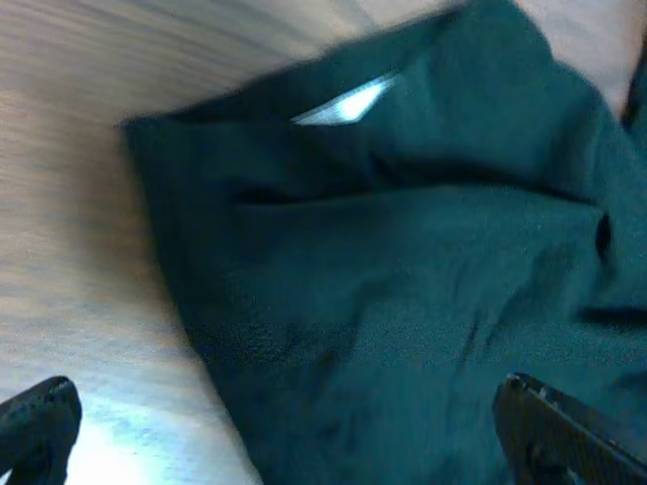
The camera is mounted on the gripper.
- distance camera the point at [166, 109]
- 208 mm
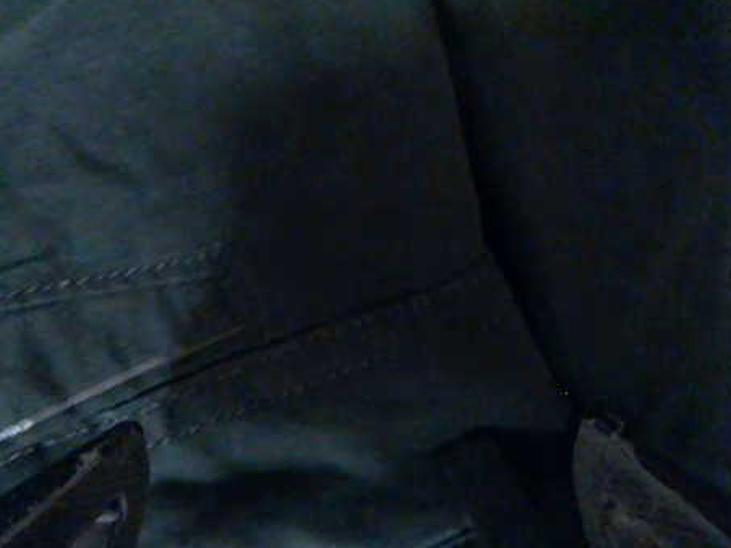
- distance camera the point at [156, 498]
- 114 mm
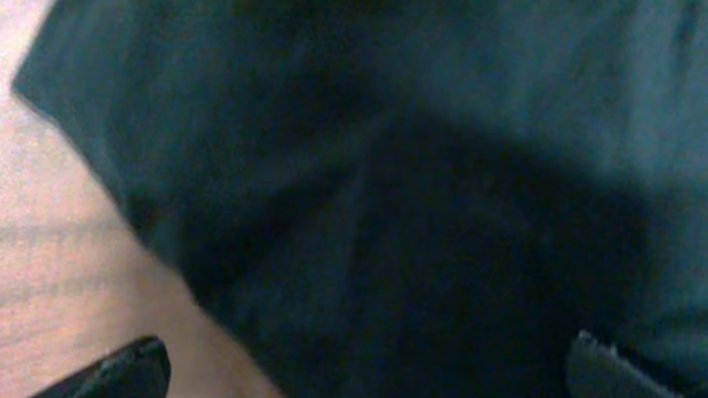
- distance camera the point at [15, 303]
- 118 mm
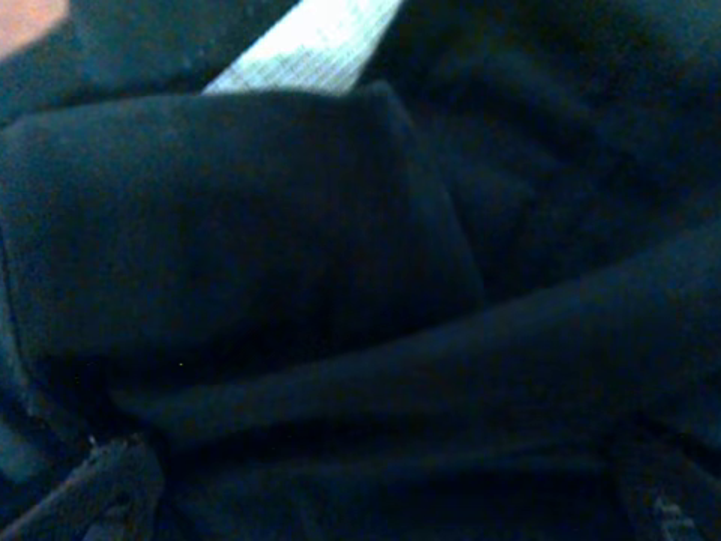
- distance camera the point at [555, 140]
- 94 mm
